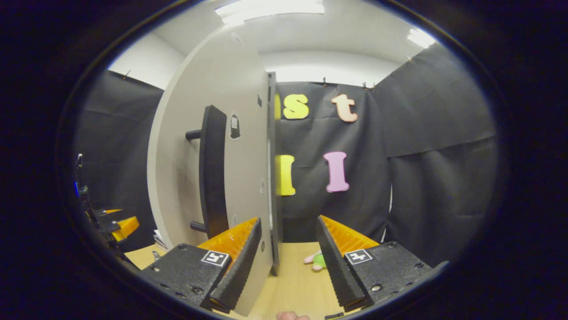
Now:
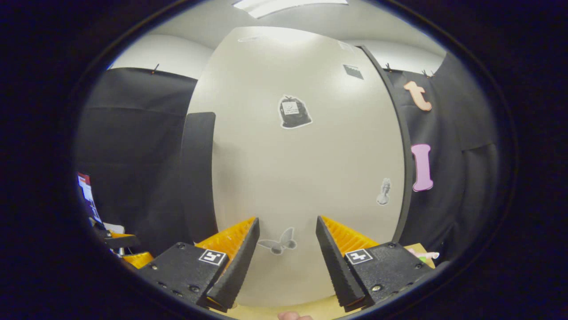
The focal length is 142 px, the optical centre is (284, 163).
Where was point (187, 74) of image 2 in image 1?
[148, 79]
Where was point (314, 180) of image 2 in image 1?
hidden
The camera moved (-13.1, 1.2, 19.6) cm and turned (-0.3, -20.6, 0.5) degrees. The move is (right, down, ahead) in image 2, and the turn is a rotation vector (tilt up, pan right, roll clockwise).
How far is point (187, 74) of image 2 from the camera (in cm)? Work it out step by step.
In image 1: (148, 79)
Lens distortion: too large to triangulate
Depth by eye ≈ 79.5 cm
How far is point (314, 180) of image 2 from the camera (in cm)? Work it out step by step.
In image 1: hidden, so can't triangulate
Depth by eye ≈ 18.5 cm
